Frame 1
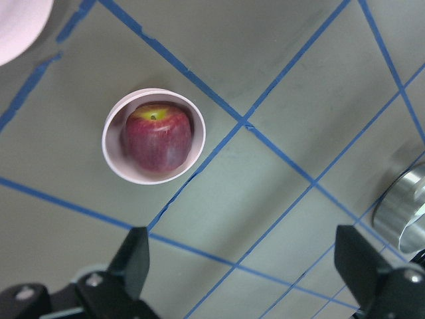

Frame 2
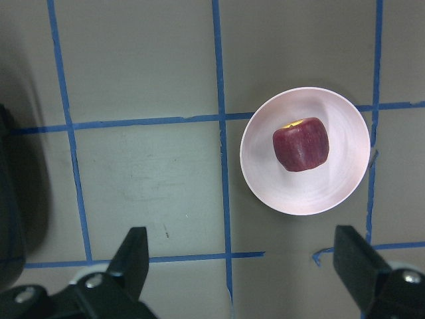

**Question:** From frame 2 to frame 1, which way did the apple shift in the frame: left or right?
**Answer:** Left.

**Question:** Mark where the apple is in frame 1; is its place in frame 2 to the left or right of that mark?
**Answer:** Right.

